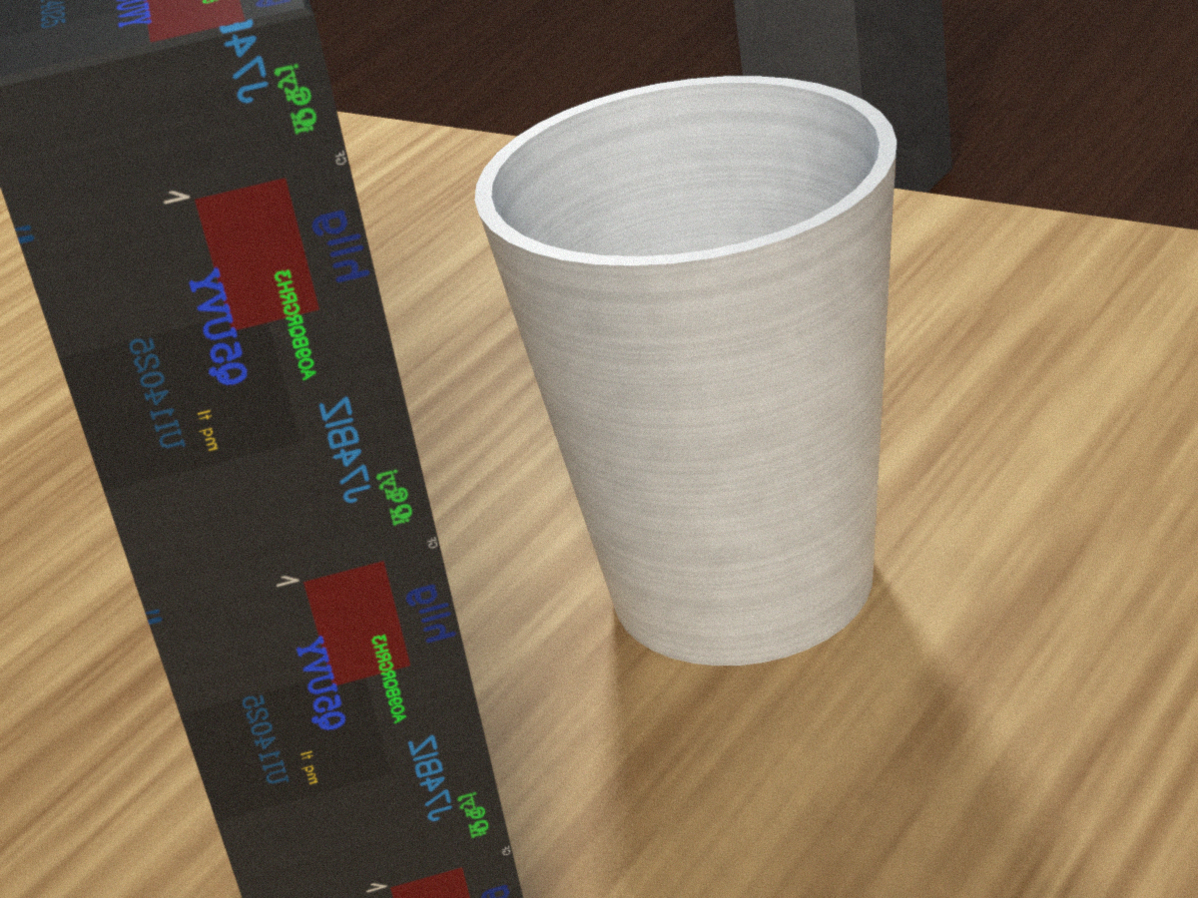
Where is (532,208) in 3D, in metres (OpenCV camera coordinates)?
(-0.013, -0.046, 0.387)

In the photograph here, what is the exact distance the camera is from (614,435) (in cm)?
36.4

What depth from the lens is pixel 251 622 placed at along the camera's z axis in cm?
26.5

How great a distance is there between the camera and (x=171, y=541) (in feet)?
0.841

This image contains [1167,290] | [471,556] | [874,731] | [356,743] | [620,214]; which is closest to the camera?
[356,743]

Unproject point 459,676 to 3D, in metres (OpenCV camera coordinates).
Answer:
(-0.019, 0.031, 0.277)

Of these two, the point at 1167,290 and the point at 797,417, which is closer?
the point at 797,417

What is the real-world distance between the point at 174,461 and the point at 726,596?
15.4cm

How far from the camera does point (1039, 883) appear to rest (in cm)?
33.5

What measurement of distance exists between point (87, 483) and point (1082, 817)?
10.03 inches

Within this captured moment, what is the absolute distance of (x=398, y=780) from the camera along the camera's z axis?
0.284 metres

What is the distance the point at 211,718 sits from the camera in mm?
271

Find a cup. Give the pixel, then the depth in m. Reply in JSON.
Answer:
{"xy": [711, 349], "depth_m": 0.346}

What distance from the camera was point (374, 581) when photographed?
0.266 m

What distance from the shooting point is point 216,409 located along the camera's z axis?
0.249 meters

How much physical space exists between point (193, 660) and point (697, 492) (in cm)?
12.4

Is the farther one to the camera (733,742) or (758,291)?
(733,742)

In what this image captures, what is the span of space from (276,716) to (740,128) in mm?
173
